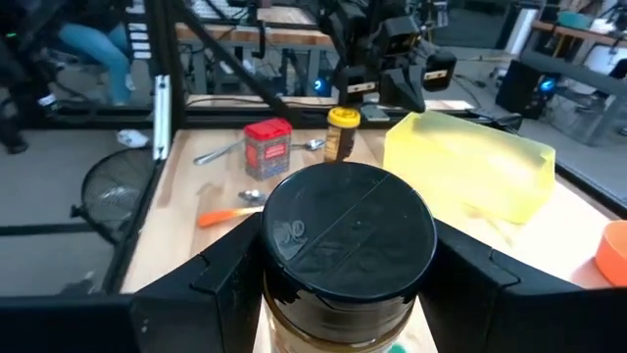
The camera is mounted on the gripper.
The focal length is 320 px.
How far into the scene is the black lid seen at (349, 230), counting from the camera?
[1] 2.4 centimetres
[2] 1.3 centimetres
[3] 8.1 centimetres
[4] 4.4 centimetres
3
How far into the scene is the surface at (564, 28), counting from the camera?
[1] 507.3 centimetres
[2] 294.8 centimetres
2
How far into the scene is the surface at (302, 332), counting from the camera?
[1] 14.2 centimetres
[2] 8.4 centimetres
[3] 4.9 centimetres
2
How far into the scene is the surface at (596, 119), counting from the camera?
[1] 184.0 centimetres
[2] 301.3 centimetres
2
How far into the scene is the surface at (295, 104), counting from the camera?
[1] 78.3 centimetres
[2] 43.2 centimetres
1
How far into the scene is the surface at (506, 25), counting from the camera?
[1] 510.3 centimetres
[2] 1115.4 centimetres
1
